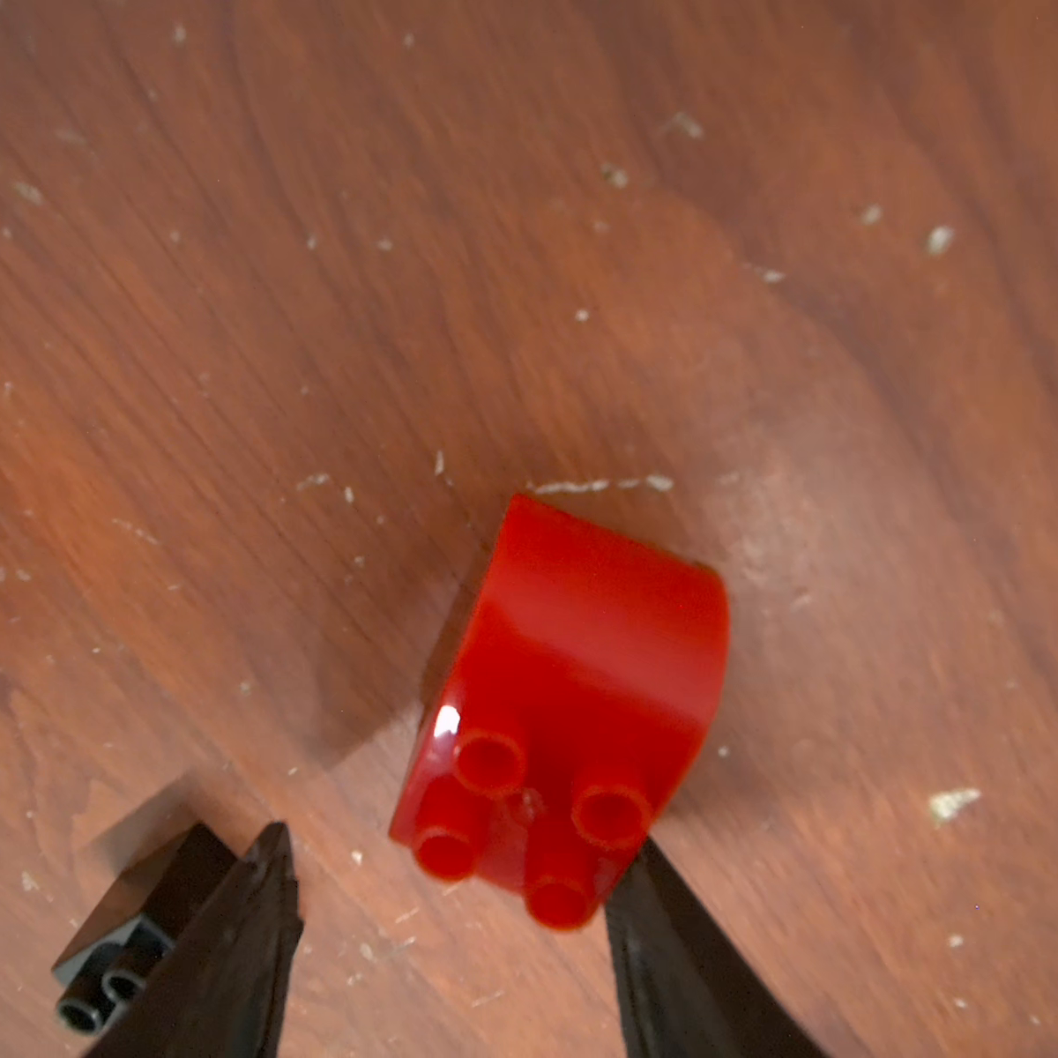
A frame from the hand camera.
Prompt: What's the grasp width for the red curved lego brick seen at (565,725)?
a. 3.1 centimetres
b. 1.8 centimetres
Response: a

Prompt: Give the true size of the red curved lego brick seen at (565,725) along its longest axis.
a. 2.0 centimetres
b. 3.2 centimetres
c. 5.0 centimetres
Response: c

